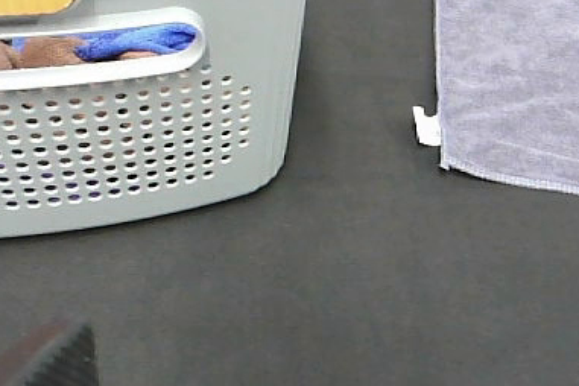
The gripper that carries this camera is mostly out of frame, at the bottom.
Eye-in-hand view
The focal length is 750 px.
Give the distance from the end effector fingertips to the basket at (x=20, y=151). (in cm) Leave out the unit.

29.8

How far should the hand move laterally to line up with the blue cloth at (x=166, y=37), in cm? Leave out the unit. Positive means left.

+9.9

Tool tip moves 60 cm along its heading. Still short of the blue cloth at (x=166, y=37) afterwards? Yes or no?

No

